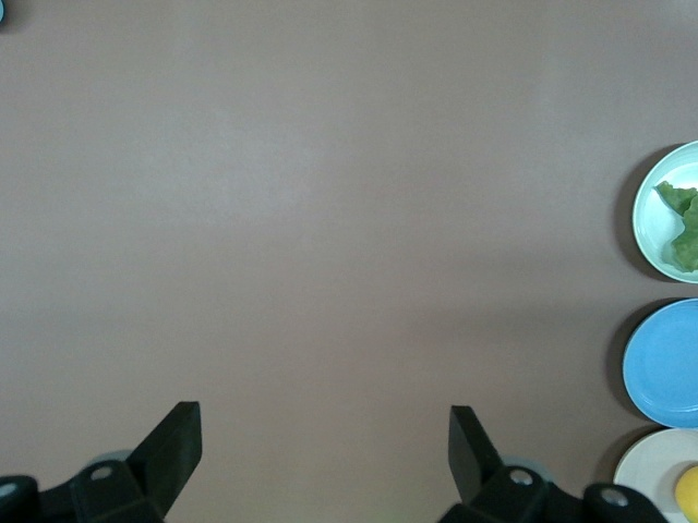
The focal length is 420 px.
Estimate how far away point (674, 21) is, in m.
0.567
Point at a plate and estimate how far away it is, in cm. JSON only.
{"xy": [660, 360], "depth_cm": 62.1}
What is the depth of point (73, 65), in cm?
60.5
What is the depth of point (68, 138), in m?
0.619
